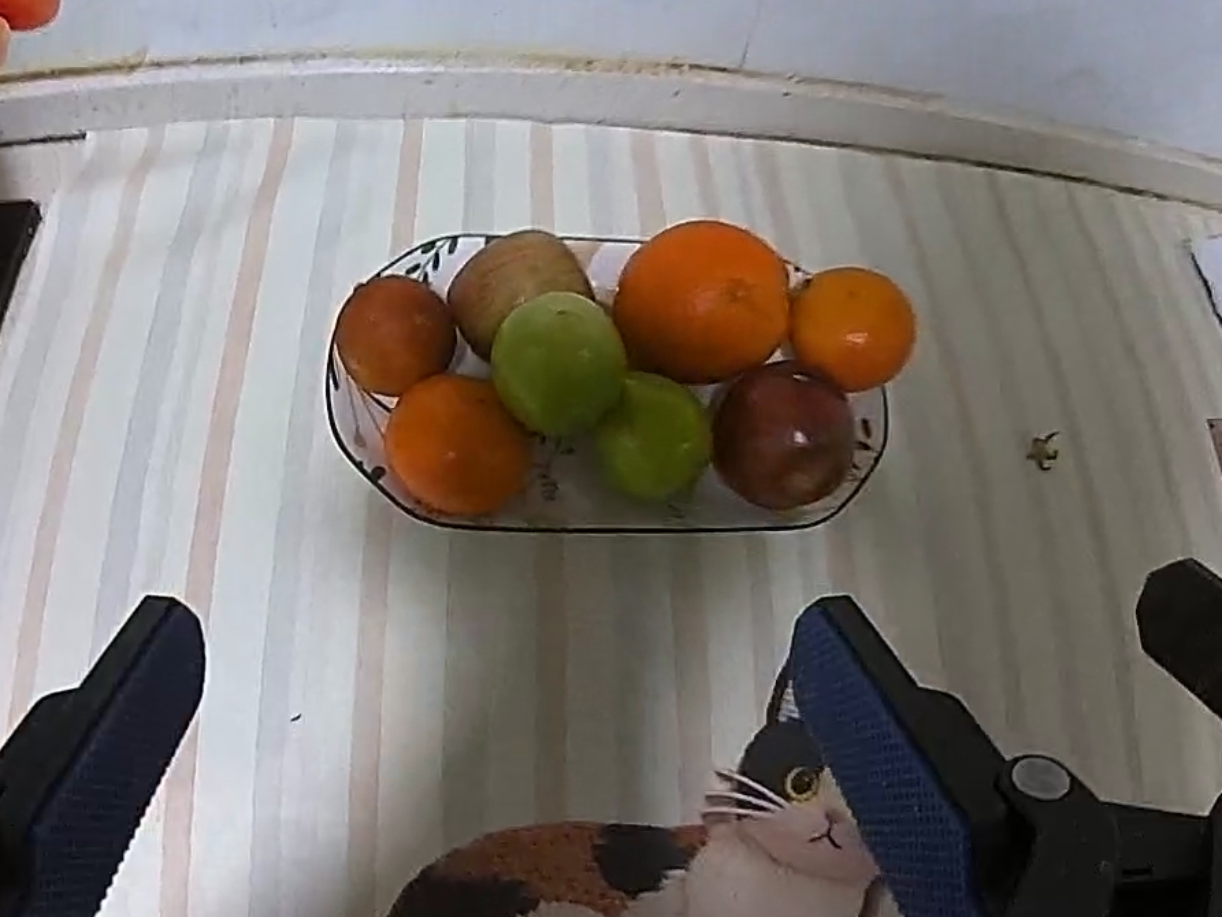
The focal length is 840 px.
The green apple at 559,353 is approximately 55 millimeters in width.
